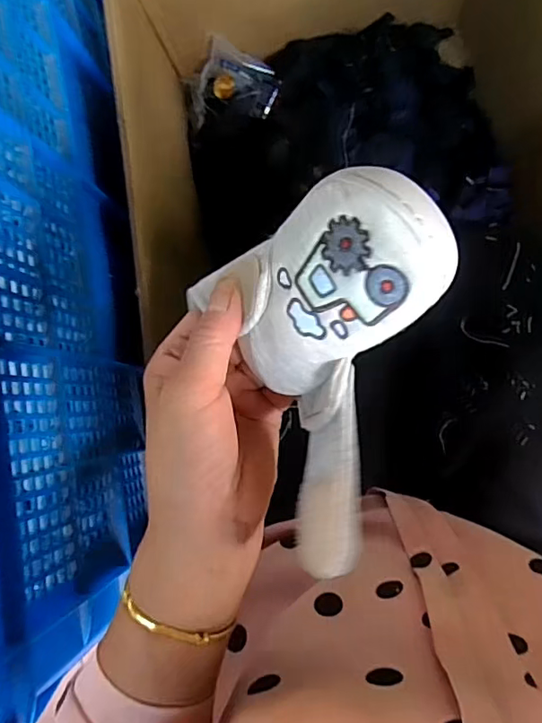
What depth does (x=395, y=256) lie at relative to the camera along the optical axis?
19.7 cm

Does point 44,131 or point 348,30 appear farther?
point 348,30

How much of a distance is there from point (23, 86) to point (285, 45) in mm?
470

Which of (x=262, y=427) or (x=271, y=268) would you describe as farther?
(x=262, y=427)

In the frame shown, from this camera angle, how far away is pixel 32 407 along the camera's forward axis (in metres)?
0.408

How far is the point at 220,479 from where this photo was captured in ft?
0.763

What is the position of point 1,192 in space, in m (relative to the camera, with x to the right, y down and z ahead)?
(-0.217, -0.136, 0.424)

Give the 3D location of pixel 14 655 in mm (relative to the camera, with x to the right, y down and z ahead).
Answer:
(-158, 181, 325)

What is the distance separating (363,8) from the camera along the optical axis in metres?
0.775

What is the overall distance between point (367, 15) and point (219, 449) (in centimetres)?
79.9

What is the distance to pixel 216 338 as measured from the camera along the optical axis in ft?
0.791

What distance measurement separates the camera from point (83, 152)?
58.5 cm

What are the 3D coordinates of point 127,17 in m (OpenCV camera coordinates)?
(-0.171, -0.411, 0.629)

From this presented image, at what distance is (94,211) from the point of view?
1.891 feet

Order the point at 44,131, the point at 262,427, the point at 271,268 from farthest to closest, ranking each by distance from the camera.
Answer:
the point at 44,131 → the point at 262,427 → the point at 271,268

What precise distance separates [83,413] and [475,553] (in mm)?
338

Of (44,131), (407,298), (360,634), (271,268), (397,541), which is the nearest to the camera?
(407,298)

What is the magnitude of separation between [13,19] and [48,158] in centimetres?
13.8

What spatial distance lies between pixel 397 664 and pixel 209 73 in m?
0.821

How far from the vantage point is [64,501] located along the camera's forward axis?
42.3 cm

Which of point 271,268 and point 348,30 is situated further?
point 348,30

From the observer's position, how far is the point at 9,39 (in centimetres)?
48.7

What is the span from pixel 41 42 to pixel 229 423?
51.8 centimetres
